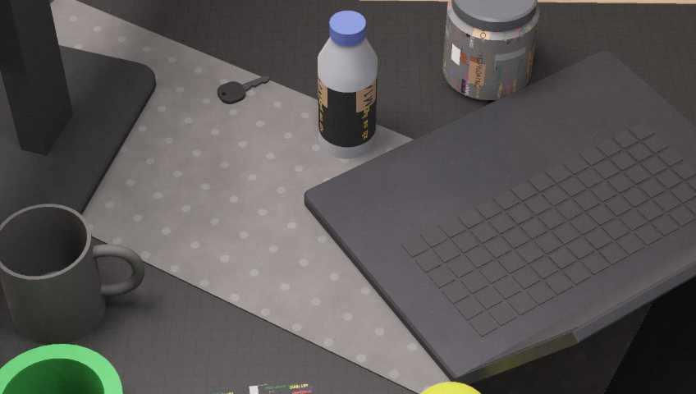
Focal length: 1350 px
Prompt: The bottle seen at (347, 89) to the laptop seen at (524, 218), how far? [inches] Roughly is fine. Just the number.
Response: 7

Prompt: Grasp planning: width of the bottle seen at (347, 89)? [inches] Roughly is fine. Just the number.
Response: 2

Prompt: Quick one: depth of the key seen at (238, 89)? [inches] Roughly is fine. Just the number.
Response: 49

Prompt: Next, the distance between the key seen at (238, 89) and the mug seen at (66, 290). [inches] Roughly is fine. Just the number.
Response: 12

